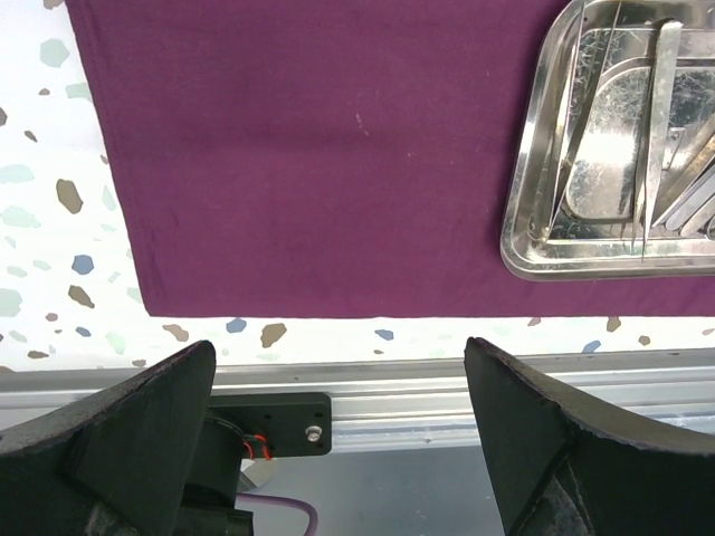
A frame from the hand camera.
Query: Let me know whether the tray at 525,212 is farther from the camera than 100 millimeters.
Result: Yep
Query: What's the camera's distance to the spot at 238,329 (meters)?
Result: 0.301 meters
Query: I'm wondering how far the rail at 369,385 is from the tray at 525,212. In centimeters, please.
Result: 17.6 centimeters
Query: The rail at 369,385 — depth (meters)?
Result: 0.342 meters
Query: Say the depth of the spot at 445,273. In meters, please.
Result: 0.283 meters
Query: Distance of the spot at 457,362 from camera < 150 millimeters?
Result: Nope
